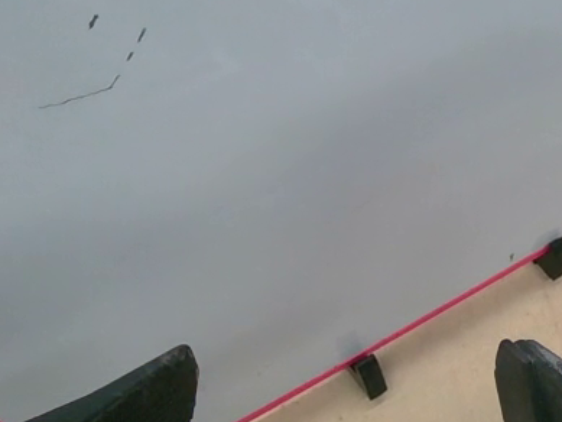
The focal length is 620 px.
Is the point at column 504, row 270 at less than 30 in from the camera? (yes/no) Yes.
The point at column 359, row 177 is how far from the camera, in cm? Maybe 27.9 cm.
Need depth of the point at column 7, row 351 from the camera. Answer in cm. 26.9 cm, roughly.
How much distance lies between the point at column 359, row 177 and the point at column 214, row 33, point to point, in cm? approx 9.5 cm
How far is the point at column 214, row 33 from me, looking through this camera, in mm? About 215 mm from the camera.
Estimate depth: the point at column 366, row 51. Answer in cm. The camera is 23.8 cm from the point at column 366, row 51.
